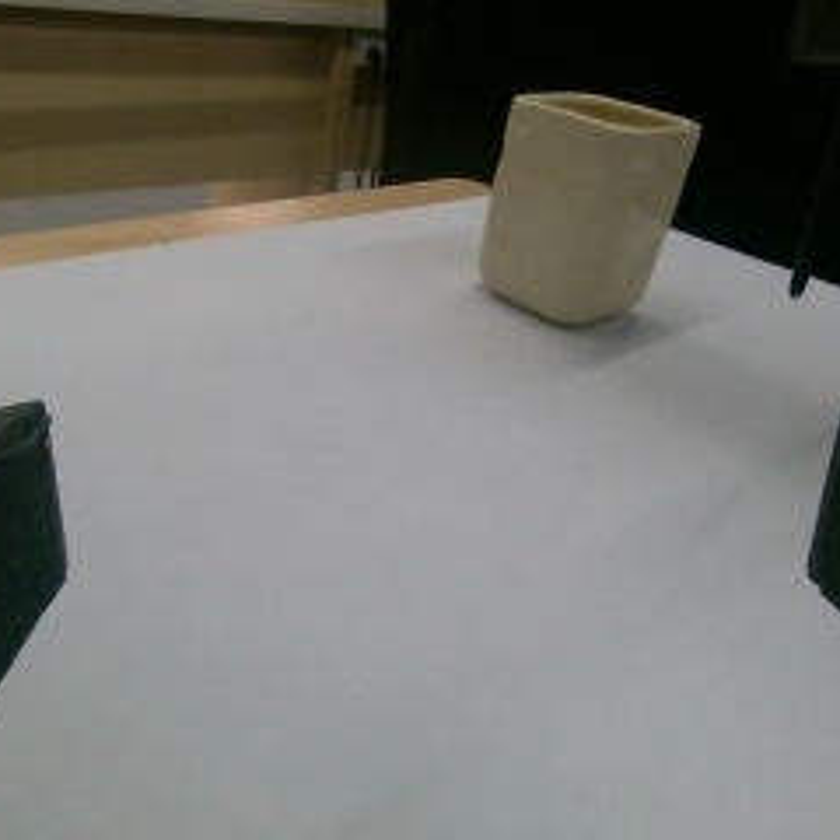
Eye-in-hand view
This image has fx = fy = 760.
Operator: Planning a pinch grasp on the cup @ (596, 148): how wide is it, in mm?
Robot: My estimate is 97 millimetres.
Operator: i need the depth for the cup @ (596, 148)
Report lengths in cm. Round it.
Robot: I'd estimate 37 centimetres.
